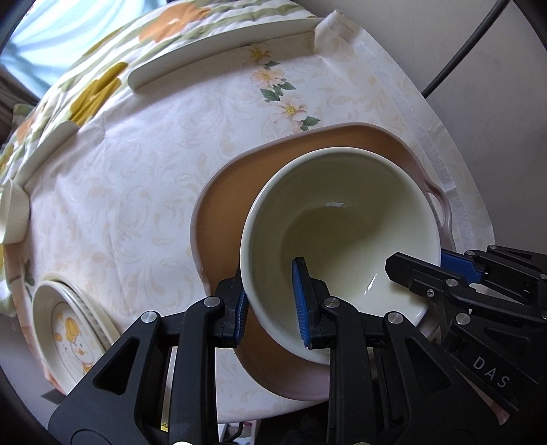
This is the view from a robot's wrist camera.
Question: How far away does the point at (417, 224) sit from the point where this was shot? Measure in millimetres. Leave out the unit.
Answer: 105

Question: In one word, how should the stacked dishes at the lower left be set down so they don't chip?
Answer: Gently

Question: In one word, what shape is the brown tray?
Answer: Oval

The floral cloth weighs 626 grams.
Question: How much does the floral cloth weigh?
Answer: 626 grams

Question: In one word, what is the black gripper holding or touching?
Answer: Bowl

